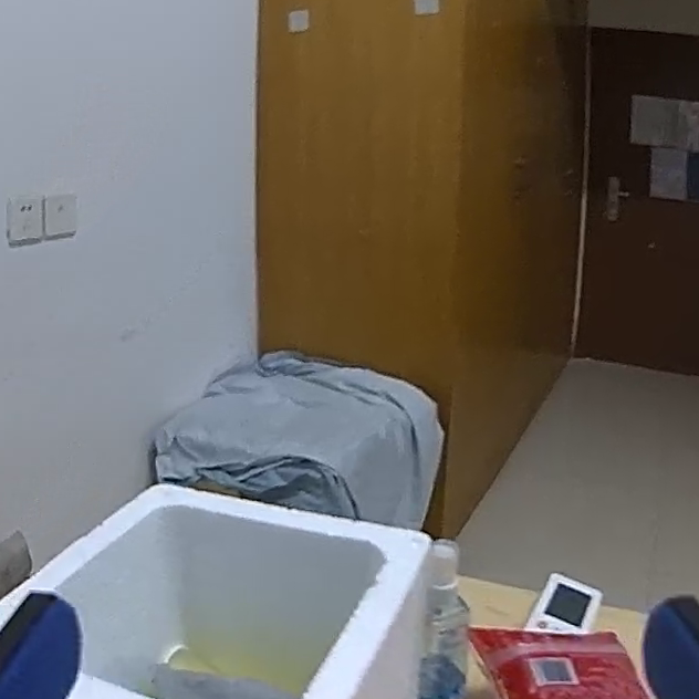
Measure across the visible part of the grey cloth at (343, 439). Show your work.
Actual size ~ 65.4 cm
Edges: (185, 408), (439, 459)
Size in pixels = sqrt((439 - 185)**2 + (459 - 408)**2) = 259 px
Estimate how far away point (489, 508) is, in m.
2.276
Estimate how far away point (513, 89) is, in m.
1.946
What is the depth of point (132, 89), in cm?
131.5
